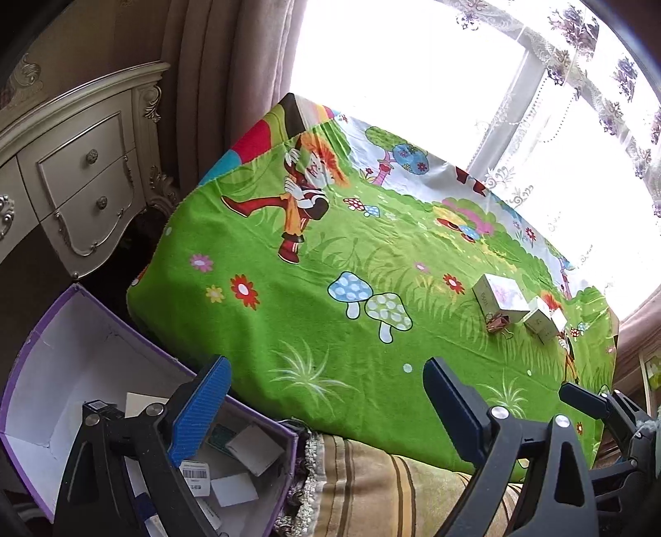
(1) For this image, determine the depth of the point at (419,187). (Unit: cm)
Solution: 52.1 centimetres.
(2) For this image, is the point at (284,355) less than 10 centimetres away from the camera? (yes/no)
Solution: No.
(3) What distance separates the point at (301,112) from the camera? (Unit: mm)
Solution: 346 millimetres.
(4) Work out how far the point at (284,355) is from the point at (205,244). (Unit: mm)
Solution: 130 millimetres.
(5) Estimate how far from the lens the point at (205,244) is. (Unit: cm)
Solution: 22.7 centimetres.
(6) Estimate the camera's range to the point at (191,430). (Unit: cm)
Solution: 6.5 centimetres.
